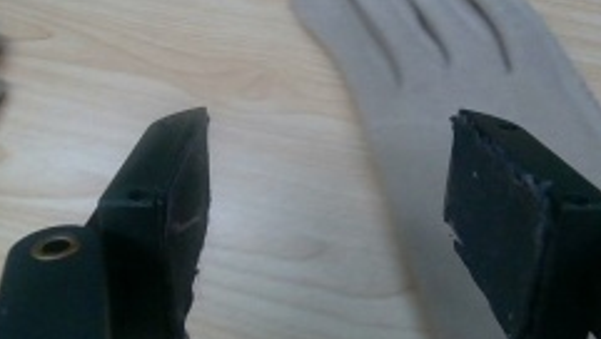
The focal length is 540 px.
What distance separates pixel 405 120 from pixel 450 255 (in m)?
0.049

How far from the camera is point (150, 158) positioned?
8.1 cm

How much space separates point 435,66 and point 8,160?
0.170 meters

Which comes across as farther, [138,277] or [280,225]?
[280,225]

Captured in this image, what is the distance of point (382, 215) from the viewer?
19.2cm

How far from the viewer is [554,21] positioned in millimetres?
230

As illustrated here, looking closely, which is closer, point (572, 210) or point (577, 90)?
point (572, 210)

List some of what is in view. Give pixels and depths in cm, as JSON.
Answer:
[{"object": "flat glove", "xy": [447, 68], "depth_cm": 19.8}]

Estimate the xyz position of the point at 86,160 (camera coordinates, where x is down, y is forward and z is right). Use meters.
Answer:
(-0.004, 0.209, -0.084)

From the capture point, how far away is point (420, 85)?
0.644 ft

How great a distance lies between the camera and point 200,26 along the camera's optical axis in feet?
0.791

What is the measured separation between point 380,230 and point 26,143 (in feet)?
0.474

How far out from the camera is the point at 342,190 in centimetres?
19.7

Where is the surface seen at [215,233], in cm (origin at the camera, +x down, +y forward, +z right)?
(2.2, 19.2, -3.0)

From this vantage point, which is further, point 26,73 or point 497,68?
point 26,73

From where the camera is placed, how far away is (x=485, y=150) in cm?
9.0

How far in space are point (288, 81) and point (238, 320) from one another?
0.097 metres

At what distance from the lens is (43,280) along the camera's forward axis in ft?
0.197
